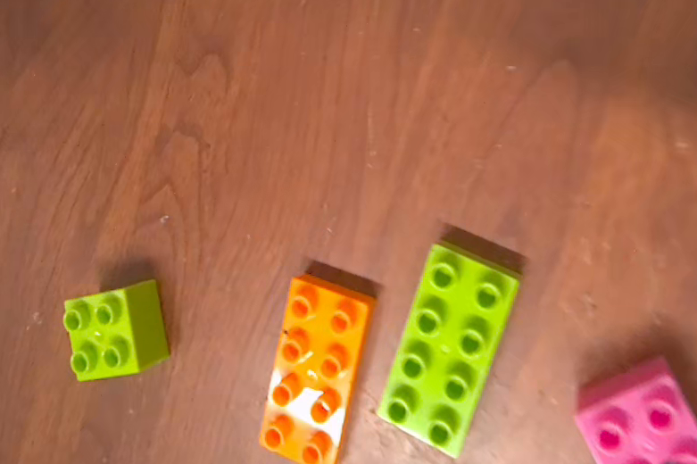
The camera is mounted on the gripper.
the long lime green brick seen at 464,301 real width = 3.2 cm
the orange brick seen at 327,316 real width = 3.2 cm
length (the long lime green brick seen at 464,301) = 6.4 cm
farther one between the pink brick seen at 636,420 and the orange brick seen at 327,316 = the orange brick
distance from camera to the long lime green brick seen at 464,301 = 20.8 cm
the orange brick seen at 327,316 max extent = 6.6 cm
